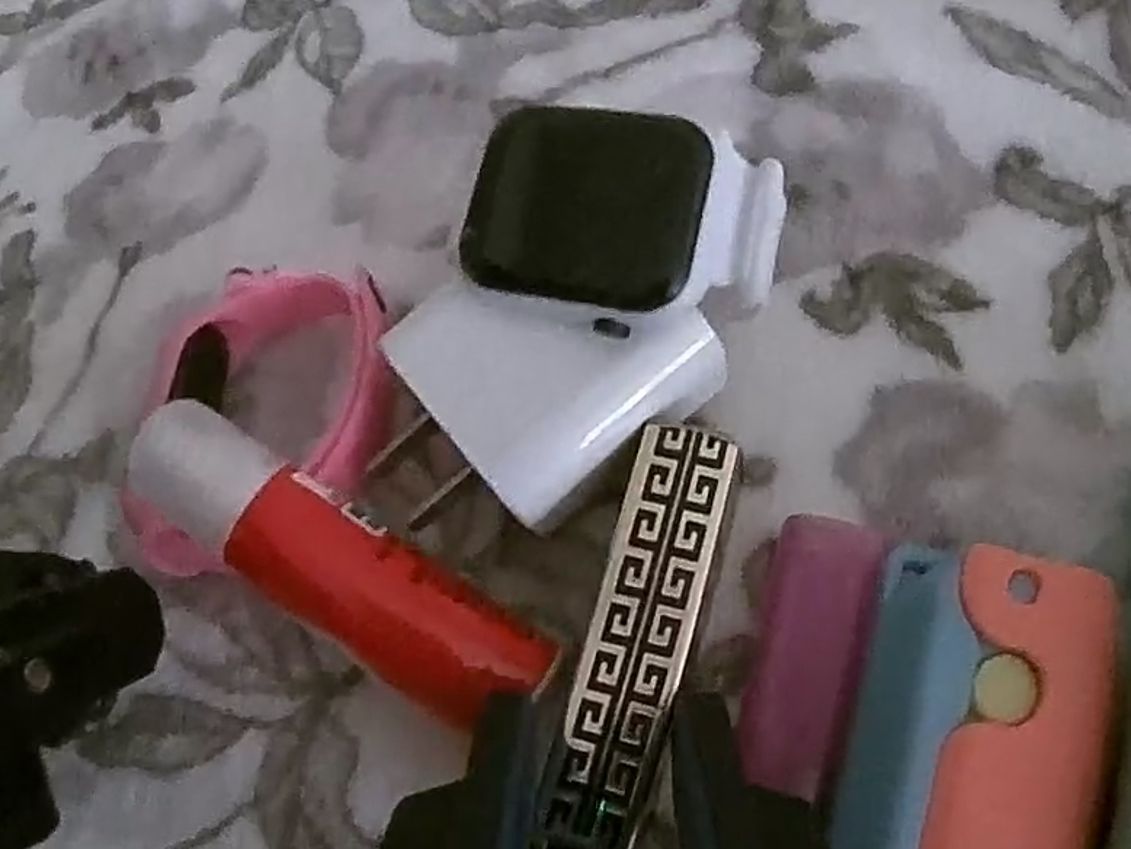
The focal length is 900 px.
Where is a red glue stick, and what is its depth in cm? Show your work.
Pixel: (381, 598)
Edges: (298, 619), (364, 521)
Span in pixels = sqrt((364 - 298)^2 + (619 - 521)^2) = 118 px
True span ≈ 1.8 cm
Depth = focal length * true span / span in pixels = 900 * 1.8 / 118 = 13.7 cm
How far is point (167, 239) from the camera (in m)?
0.19
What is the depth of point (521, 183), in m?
0.13
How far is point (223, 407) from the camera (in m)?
0.17
